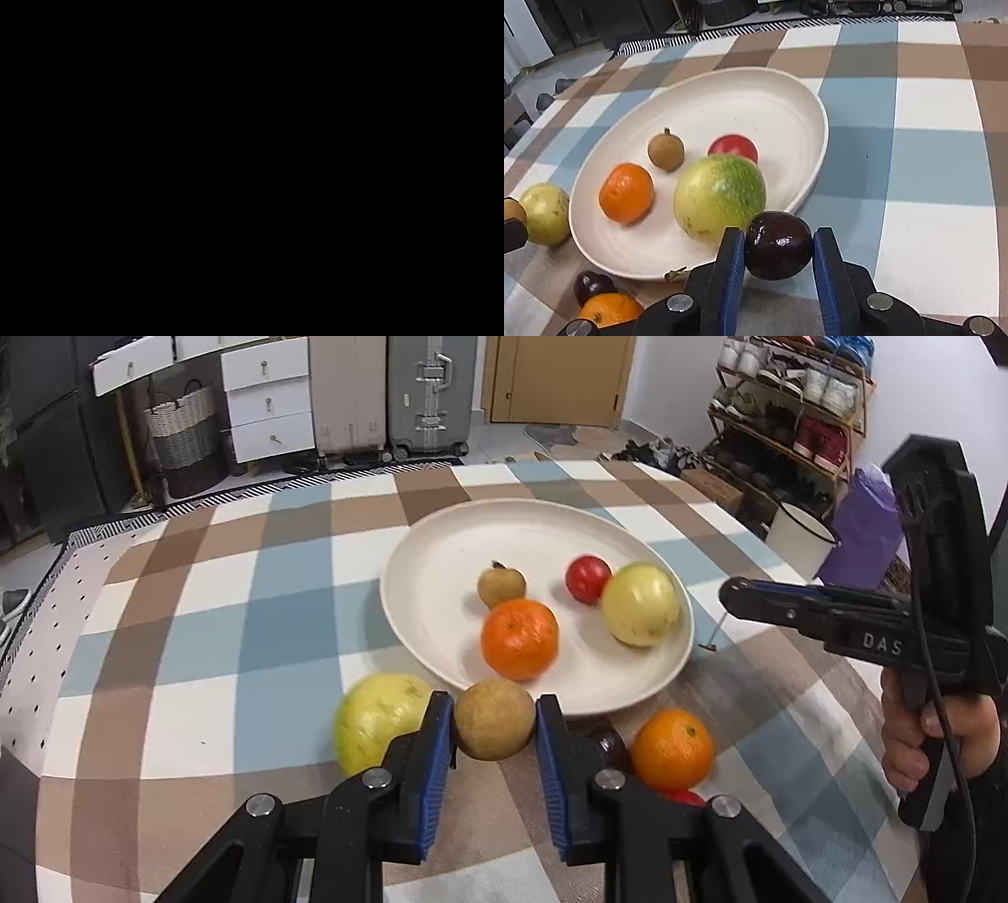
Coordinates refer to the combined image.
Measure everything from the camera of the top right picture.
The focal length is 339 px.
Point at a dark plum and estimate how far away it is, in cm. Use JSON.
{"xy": [779, 245], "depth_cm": 12.0}
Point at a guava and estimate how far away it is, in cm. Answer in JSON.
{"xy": [720, 198], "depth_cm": 16.2}
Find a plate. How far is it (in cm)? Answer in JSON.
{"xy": [794, 112], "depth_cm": 25.5}
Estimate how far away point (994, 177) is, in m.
0.18
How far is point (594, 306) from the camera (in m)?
0.14
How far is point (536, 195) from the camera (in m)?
0.21
